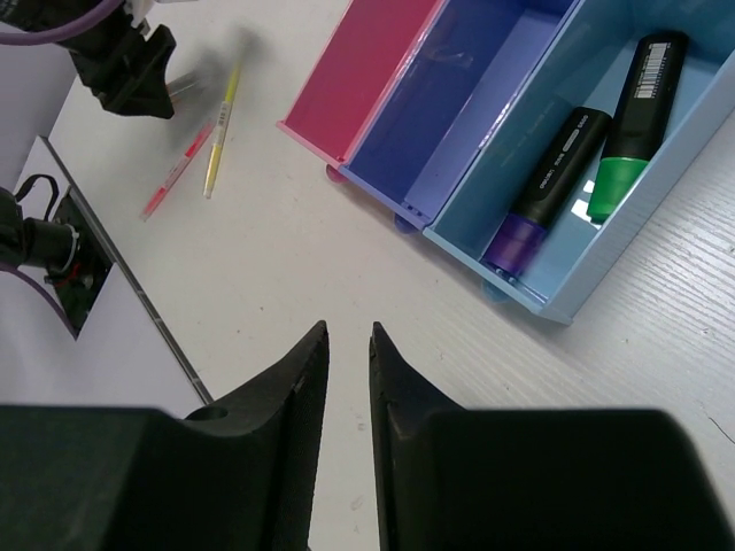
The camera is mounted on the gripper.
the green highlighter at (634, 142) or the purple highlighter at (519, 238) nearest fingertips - the purple highlighter
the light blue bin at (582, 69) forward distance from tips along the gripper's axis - 0.167 metres
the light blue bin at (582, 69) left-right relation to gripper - right
